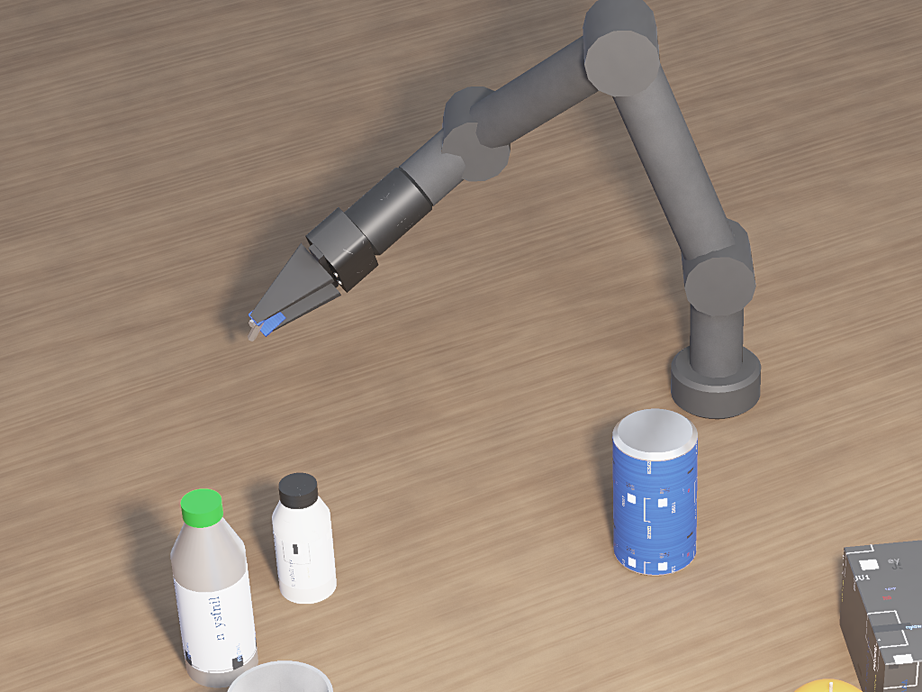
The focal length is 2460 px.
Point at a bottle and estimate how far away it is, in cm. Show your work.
Pixel: (212, 593)
Endpoints: (176, 593), (248, 583)
Apparent size = sqrt((248 - 176)**2 + (593 - 583)**2) = 73 px
Actual size ~ 5.4 cm
Distance = focal length * actual size / apparent size = 2460 * 5.4 / 73 = 182.0 cm
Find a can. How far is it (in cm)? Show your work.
Pixel: (655, 492)
Endpoints: (655, 409), (655, 576)
Apparent size = 576 - 409 = 167 px
Actual size ~ 13.3 cm
Distance = focal length * actual size / apparent size = 2460 * 13.3 / 167 = 195.9 cm
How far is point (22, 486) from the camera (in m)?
2.089
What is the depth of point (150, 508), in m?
2.055
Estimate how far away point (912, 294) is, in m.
2.271
